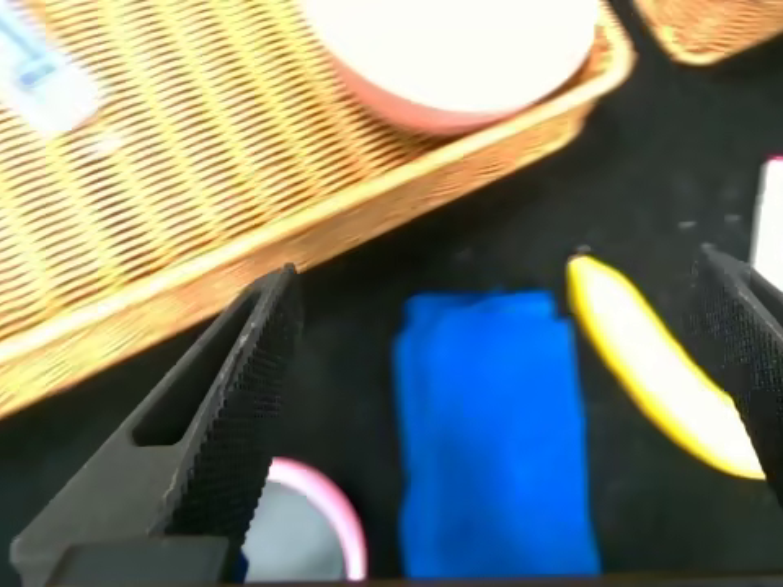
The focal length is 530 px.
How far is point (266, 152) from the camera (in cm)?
29.1
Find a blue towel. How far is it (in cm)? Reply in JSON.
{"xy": [491, 428], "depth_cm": 25.2}
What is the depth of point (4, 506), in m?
0.237
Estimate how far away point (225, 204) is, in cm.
28.0
